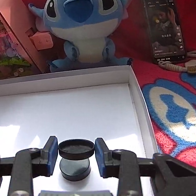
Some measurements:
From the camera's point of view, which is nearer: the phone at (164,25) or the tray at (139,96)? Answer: the tray
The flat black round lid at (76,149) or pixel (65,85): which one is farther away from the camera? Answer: pixel (65,85)
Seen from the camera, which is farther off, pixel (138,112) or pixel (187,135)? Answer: pixel (138,112)
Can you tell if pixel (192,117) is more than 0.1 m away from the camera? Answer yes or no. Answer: yes
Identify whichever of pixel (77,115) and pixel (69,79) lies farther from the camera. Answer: pixel (69,79)
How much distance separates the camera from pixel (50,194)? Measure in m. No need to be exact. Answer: around 0.06 m
